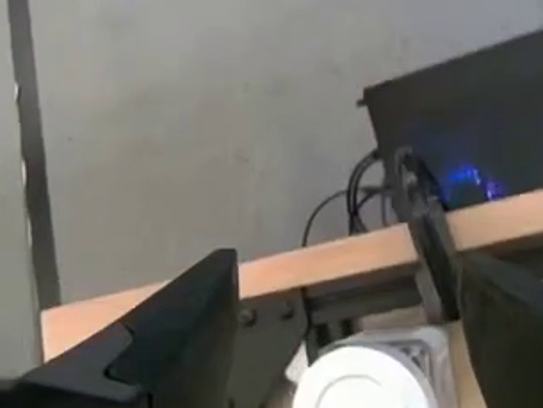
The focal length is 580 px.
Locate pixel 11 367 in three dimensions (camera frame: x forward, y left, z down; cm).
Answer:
(141.4, 62.6, 39.4)

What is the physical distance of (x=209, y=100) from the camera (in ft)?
4.188

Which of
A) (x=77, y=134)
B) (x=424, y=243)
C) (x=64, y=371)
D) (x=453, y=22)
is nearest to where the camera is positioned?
(x=64, y=371)

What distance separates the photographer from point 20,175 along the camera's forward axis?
1465mm

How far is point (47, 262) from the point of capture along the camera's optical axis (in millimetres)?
1404

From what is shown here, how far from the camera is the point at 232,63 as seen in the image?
4.149 feet

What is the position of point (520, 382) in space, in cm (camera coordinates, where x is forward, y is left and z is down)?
(8.2, -3.5, 2.5)

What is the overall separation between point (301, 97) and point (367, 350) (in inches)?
41.37

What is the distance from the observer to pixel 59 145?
1.428 metres

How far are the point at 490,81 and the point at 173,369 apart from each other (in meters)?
0.594

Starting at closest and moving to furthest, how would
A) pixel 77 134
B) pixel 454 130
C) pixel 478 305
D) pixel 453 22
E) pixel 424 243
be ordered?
1. pixel 478 305
2. pixel 424 243
3. pixel 454 130
4. pixel 453 22
5. pixel 77 134

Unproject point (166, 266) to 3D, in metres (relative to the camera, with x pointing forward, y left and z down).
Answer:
(1.277, 0.229, 0.135)

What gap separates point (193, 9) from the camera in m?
1.318

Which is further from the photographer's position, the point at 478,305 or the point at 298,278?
the point at 298,278

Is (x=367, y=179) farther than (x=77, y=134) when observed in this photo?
No

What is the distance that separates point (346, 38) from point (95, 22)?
2.148ft

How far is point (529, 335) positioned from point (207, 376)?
0.045 metres

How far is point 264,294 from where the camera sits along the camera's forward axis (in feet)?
0.931

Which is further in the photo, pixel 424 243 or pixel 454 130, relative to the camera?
pixel 454 130

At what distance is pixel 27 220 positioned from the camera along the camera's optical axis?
4.734 ft

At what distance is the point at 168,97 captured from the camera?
1.318 m

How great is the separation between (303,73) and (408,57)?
218 mm

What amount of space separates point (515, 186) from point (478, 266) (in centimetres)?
49.9
